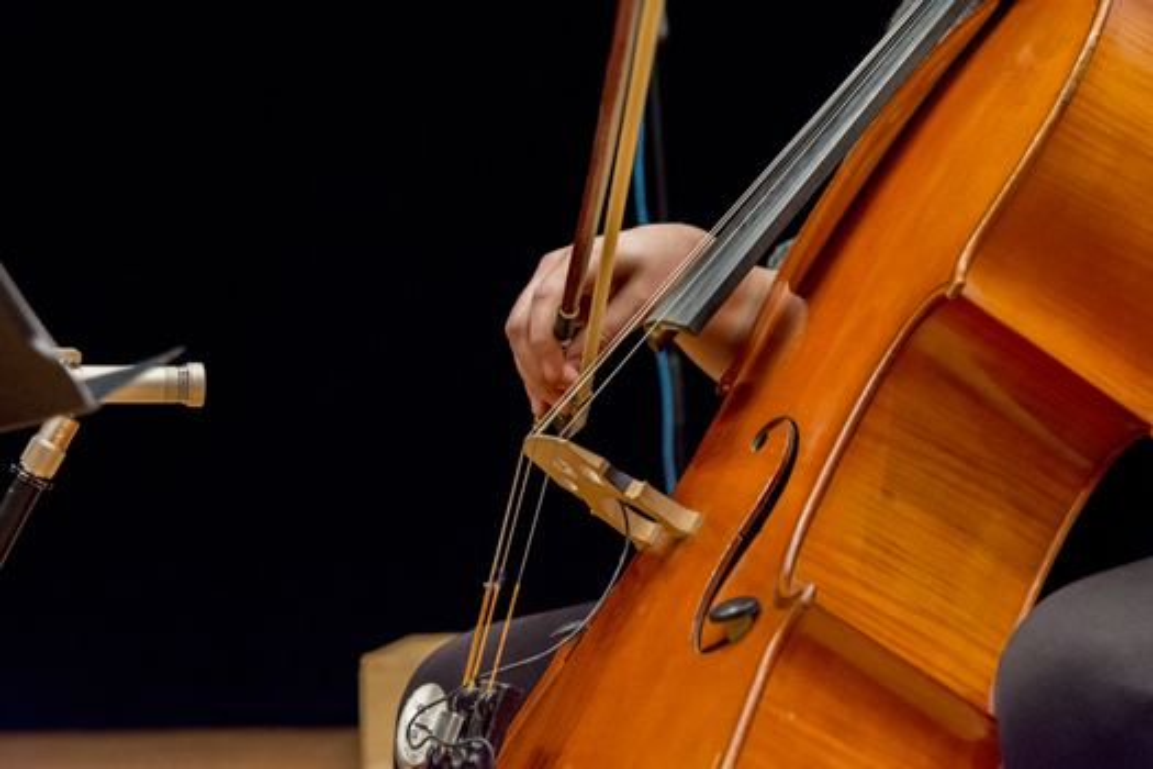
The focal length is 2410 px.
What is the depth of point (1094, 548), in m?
1.39
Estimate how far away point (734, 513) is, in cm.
132.0
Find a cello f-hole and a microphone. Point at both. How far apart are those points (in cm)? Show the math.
Cello f-hole: at (743, 539), depth ~ 129.7 cm
Microphone: at (154, 385), depth ~ 134.4 cm
Difference in the image plane ~ 33.5 cm
Depth difference = 134.4 - 129.7 = 4.7 cm
Total distance = sqrt(difference in the image plane**2 + depth difference**2) = sqrt(33.5**2 + 4.7**2) = 33.8 cm
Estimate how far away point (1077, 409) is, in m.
1.32
